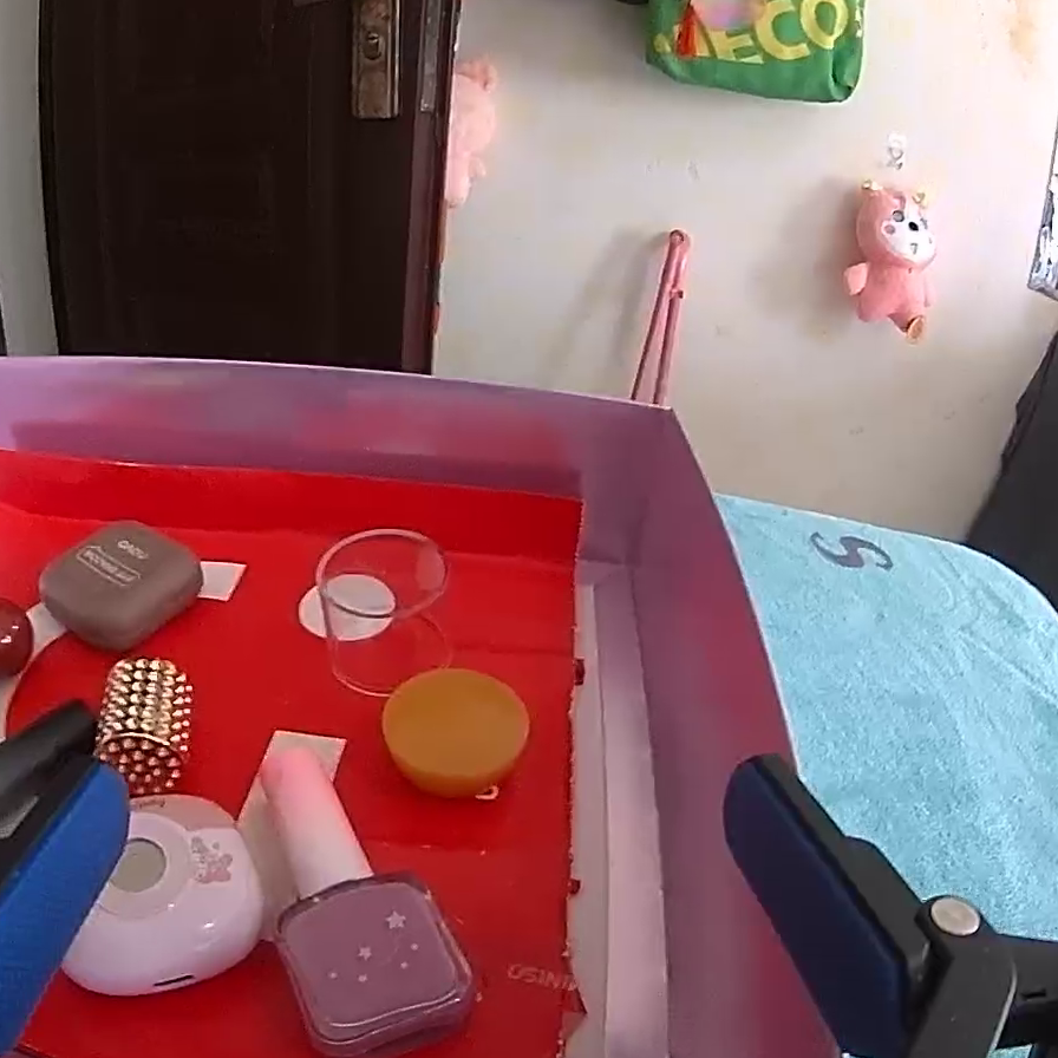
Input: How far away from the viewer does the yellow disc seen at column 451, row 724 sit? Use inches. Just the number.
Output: 6.9
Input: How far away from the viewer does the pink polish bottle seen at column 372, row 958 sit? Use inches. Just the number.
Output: 4.8
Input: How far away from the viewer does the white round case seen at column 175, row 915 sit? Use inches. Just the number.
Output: 4.8
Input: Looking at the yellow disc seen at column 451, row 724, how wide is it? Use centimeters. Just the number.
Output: 3.6
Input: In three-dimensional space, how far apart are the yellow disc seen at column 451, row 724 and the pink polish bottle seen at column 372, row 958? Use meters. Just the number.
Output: 0.066
